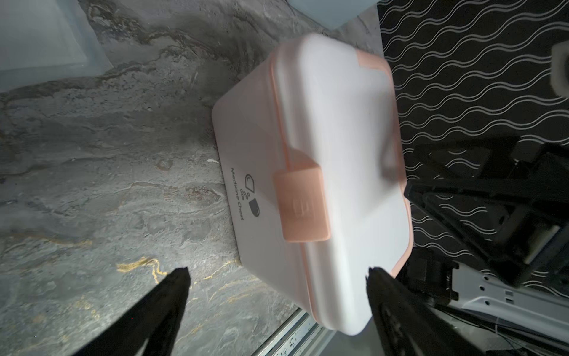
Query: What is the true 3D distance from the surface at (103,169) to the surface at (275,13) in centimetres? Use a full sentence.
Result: Going straight from the surface at (103,169) to the surface at (275,13) covers 31.5cm.
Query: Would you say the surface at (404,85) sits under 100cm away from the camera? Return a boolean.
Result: true
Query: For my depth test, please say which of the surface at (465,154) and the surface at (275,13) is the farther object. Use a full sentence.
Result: Between the surface at (465,154) and the surface at (275,13), the one lying at greater depth is the surface at (465,154).
